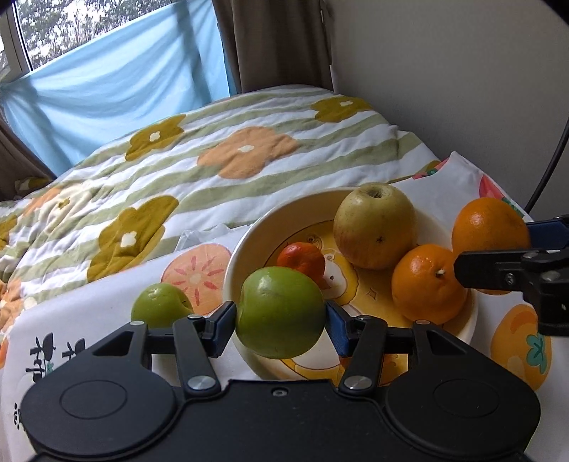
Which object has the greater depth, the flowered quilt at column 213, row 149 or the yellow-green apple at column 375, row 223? the flowered quilt
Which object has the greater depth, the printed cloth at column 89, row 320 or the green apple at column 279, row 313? the printed cloth
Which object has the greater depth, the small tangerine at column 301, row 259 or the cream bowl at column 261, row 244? the cream bowl
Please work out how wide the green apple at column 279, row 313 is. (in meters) around 0.045 meters
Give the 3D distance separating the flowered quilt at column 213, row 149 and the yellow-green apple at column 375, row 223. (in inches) around 28.0 inches
